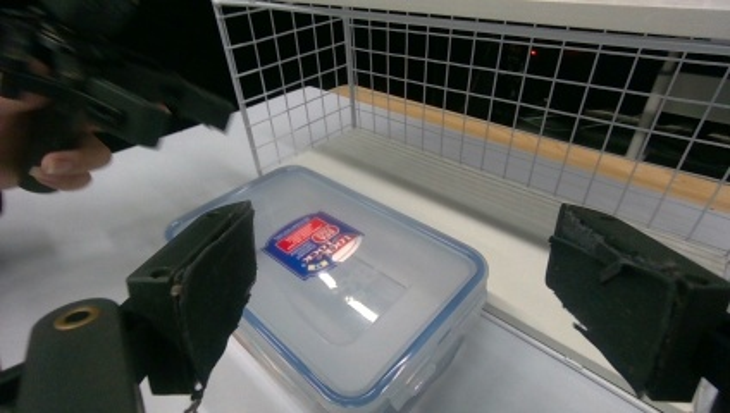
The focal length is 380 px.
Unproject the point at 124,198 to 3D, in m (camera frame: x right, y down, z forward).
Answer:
(-0.265, -0.008, 0.412)

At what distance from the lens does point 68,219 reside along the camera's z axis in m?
0.385

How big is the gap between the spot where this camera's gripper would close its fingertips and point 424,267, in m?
0.110

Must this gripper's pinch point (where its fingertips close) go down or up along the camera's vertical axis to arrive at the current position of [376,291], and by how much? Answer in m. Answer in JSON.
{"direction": "down", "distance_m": 0.039}

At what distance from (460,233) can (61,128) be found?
29.6 centimetres

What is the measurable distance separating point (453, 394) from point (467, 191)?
0.656 ft

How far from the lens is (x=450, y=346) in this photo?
0.195m

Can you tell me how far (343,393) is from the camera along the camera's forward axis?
15.7 centimetres

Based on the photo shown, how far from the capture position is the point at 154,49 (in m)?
0.572

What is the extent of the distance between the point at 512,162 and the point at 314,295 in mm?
307

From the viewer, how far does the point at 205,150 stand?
0.502 m

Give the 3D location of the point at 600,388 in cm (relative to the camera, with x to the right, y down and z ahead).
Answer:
(13.9, 10.7, 21.9)

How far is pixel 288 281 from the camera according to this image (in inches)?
8.27

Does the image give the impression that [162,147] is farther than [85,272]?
Yes

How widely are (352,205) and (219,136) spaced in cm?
35.1

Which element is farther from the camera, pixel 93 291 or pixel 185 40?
pixel 185 40

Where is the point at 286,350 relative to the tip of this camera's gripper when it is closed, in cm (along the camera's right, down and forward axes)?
(-4.5, 6.1, 6.3)

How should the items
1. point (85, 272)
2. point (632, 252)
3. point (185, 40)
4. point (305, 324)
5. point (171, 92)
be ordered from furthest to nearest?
point (185, 40) > point (85, 272) > point (171, 92) > point (305, 324) > point (632, 252)

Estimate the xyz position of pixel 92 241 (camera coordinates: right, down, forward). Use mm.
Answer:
(-259, 34, 353)

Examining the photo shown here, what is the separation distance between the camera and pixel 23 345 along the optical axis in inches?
10.36

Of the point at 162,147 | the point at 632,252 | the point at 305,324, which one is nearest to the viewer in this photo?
the point at 632,252

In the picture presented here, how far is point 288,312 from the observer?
193 millimetres

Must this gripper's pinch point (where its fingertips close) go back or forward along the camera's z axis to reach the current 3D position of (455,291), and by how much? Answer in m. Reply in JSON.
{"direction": "forward", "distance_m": 0.088}

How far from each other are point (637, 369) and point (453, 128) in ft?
1.517

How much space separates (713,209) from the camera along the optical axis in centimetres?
34.0

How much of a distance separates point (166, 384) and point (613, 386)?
0.245 metres

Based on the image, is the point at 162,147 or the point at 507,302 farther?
the point at 162,147
